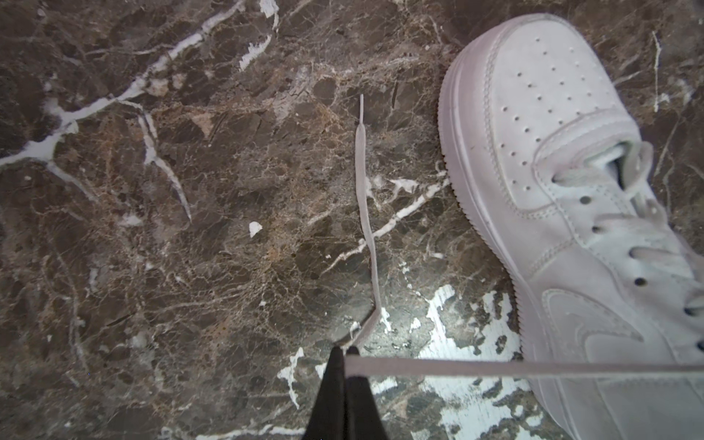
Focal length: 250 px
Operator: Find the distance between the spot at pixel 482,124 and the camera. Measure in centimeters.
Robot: 13.8cm
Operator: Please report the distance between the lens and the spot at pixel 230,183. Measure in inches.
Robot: 6.8in
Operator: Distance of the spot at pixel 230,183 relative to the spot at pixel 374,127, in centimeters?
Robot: 10.8cm
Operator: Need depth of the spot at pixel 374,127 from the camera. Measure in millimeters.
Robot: 176mm
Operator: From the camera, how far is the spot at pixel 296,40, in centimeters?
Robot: 16.8cm
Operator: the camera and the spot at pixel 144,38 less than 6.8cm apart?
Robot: no
